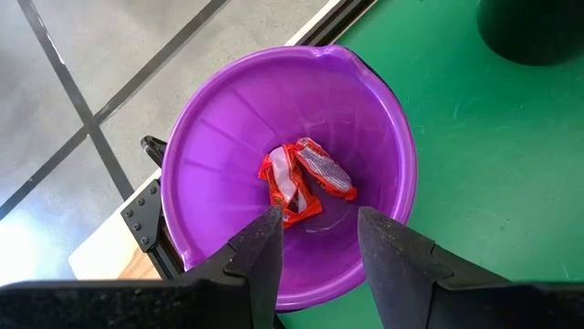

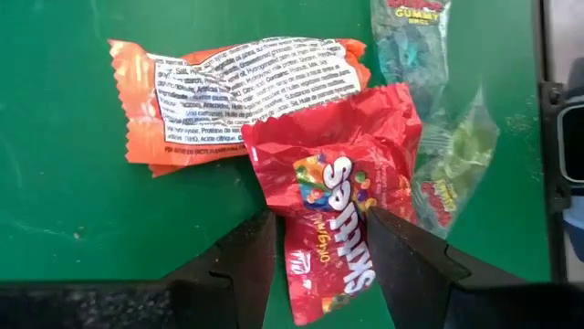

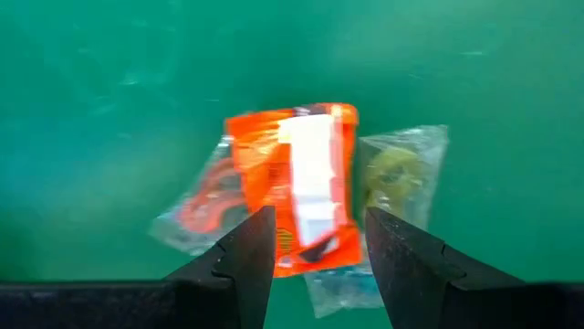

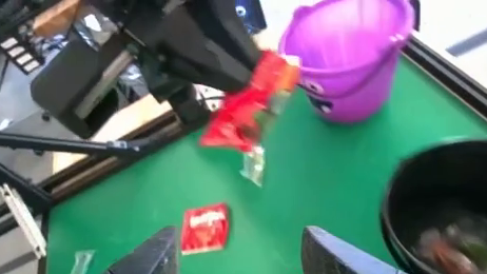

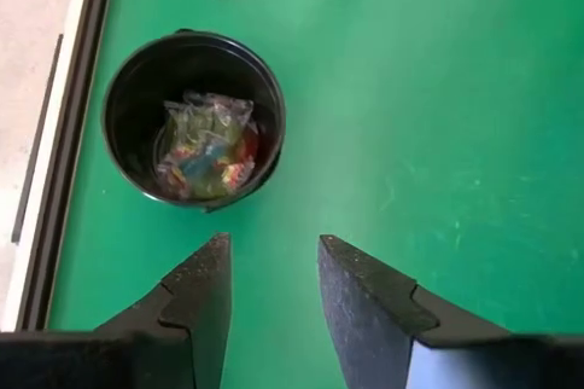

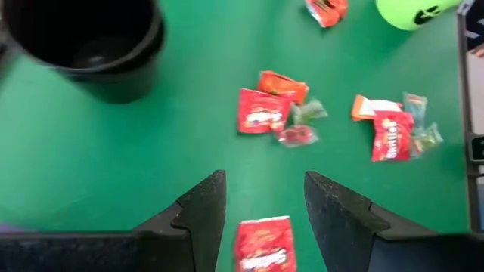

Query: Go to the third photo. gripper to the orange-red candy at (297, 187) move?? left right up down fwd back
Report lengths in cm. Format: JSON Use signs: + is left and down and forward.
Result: {"left_cm": 0.9, "down_cm": -0.7, "forward_cm": 1.2}
